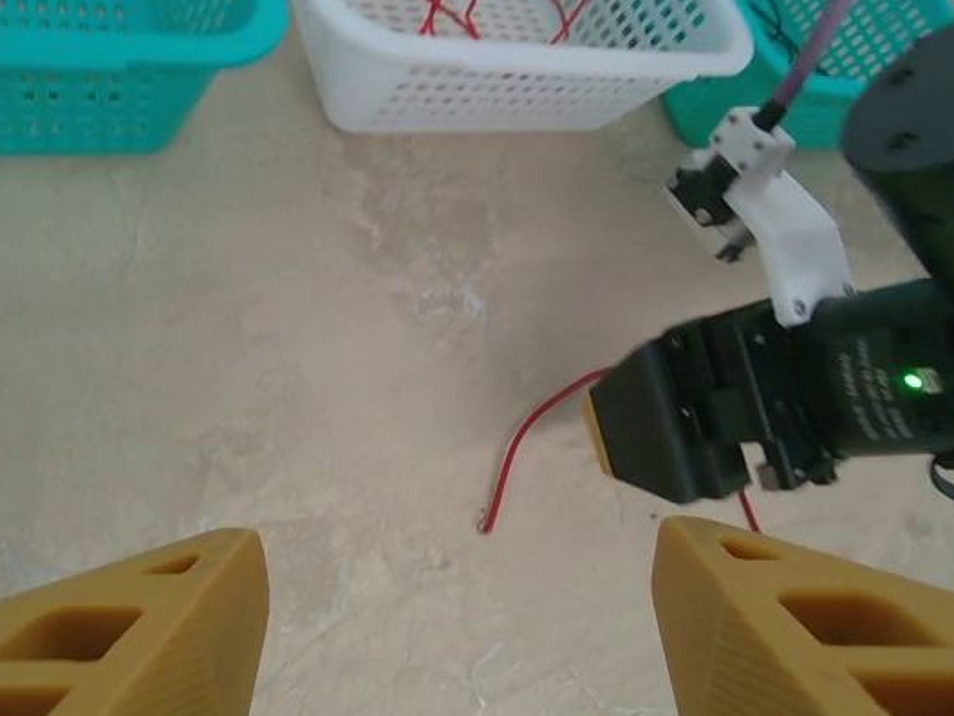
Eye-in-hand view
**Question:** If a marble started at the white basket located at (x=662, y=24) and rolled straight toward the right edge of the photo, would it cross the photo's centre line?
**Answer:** no

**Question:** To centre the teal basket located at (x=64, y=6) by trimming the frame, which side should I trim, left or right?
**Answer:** right

